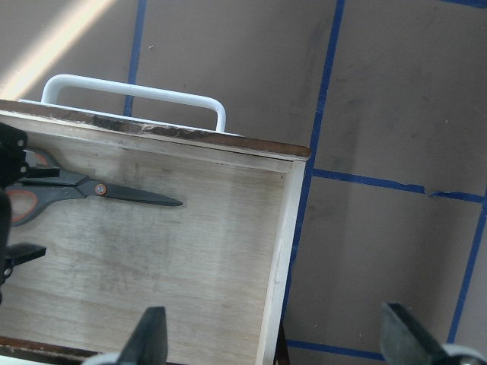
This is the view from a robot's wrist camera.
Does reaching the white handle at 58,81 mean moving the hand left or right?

left

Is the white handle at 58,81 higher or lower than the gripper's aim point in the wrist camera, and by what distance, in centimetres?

up by 13.2

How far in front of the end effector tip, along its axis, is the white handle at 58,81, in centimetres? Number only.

16.5

